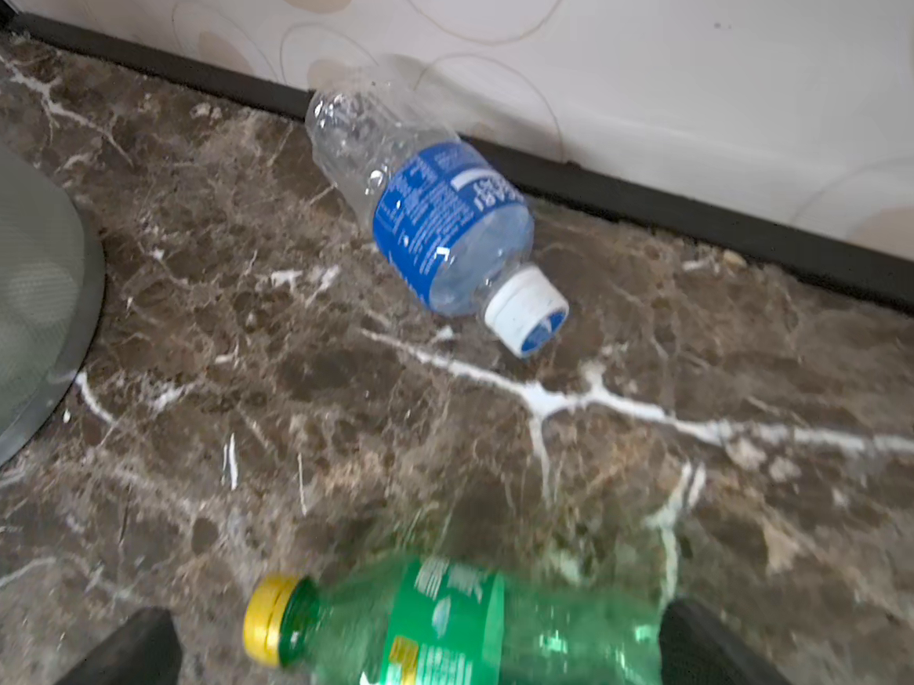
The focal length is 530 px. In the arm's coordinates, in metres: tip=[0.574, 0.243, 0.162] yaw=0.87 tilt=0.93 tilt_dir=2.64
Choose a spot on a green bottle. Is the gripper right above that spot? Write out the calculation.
Green bottle: pixel (495, 679)
Spot straight below the gripper: (482, 613)
Offset right in the picture: about 0.004 m
Offset up in the picture: about -0.017 m
Picture right, in the arm's axes = (cos(yaw), sin(yaw)) = (cos(0.87), sin(0.87)) = (0.645, 0.764)
Picture up, in the arm's axes = (-sin(yaw), cos(yaw)) = (-0.764, 0.645)
Move = offset right * picture right + offset up * picture up = 0.004 * (0.645, 0.764) + (-0.017) * (-0.764, 0.645) = (0.016, -0.008) m
Target = tip + move = (0.574, 0.243) + (0.016, -0.008) = (0.590, 0.235) m
Length of the move = sqrt(0.016^2 + (-0.008)^2) = 0.018 m
Lined up (within 0.02 m)? 0.018 < 0.02, so yes
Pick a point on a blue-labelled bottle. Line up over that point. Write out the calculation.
Blue-labelled bottle: pixel (447, 219)
Spot straight below the gripper: (482, 613)
Offset right in the picture: about -0.004 m
Offset up in the picture: about 0.137 m
Picture right, in the arm's axes = (cos(yaw), sin(yaw)) = (cos(0.87), sin(0.87)) = (0.645, 0.764)
Picture up, in the arm's axes = (-sin(yaw), cos(yaw)) = (-0.764, 0.645)
Move = offset right * picture right + offset up * picture up = -0.004 * (0.645, 0.764) + 0.137 * (-0.764, 0.645) = (-0.107, 0.085) m
Target = tip + move = (0.574, 0.243) + (-0.107, 0.085) = (0.467, 0.328) m
Length of the move = sqrt((-0.107)^2 + 0.085^2) = 0.137 m
Lined up already (within 0.02 m)? 0.137 >= 0.02, so no
